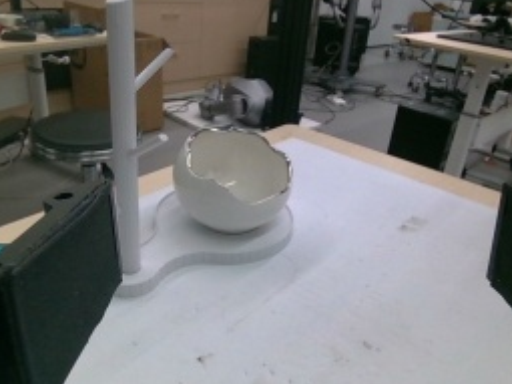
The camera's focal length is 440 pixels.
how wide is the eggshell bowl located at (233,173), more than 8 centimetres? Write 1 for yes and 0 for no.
1
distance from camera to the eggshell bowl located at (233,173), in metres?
The camera is 0.537 metres from the eggshell bowl located at (233,173).
